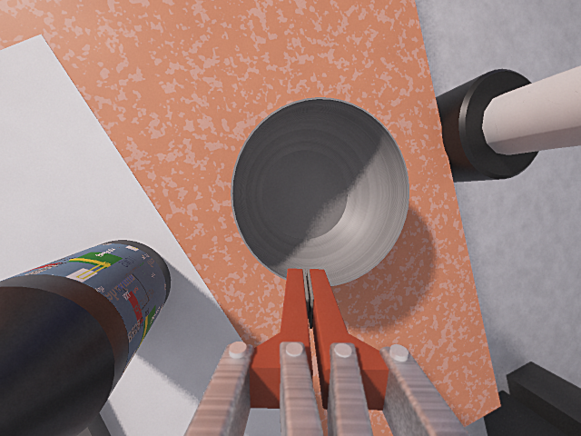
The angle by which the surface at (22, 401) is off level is 58°.
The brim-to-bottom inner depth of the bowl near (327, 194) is 1.7 inches.
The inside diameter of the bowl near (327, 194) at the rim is 4.3 inches.
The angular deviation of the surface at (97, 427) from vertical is 0°.
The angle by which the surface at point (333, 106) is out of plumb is 4°.
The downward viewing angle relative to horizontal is 76°.
